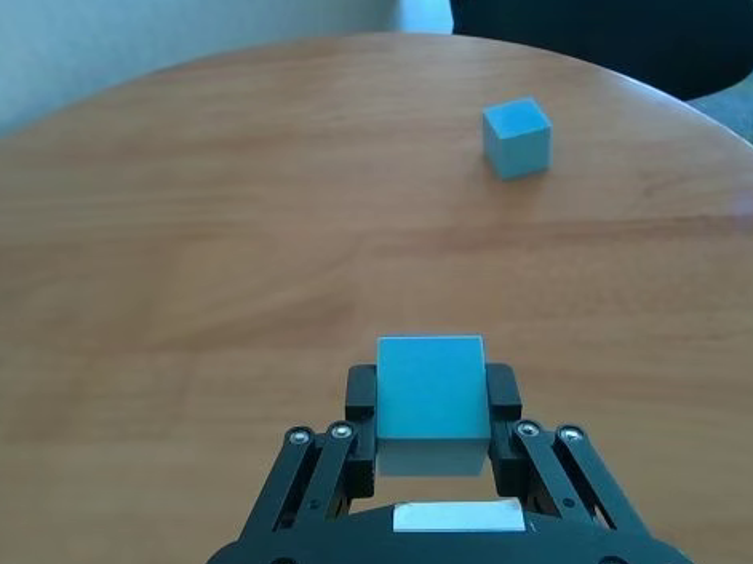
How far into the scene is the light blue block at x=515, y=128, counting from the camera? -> ~342 mm
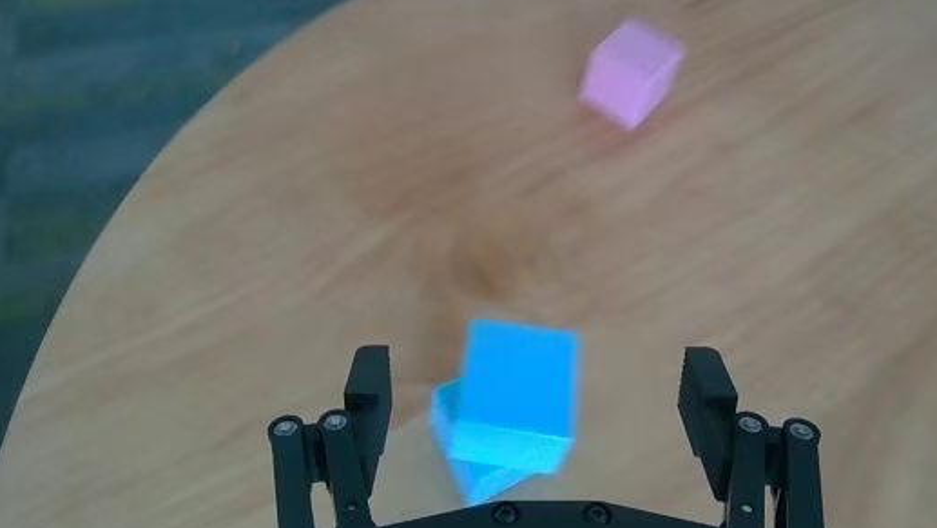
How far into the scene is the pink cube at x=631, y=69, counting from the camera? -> ~308 mm
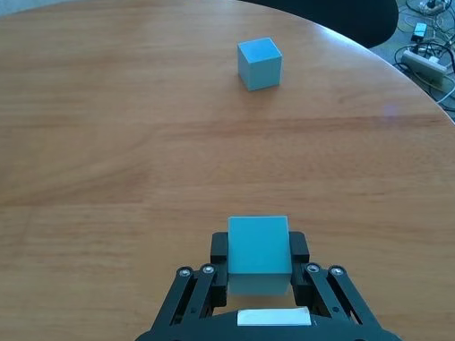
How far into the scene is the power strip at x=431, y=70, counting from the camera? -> ~1426 mm
